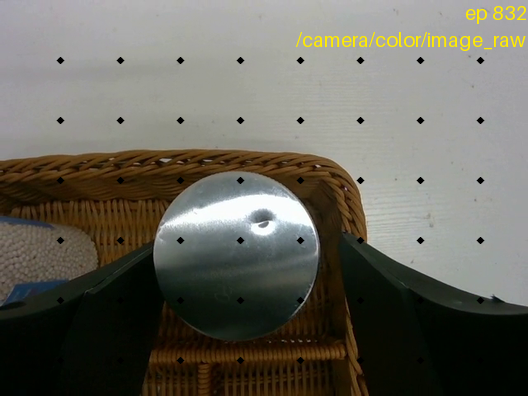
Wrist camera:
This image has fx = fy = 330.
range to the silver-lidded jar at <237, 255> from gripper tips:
4 cm.
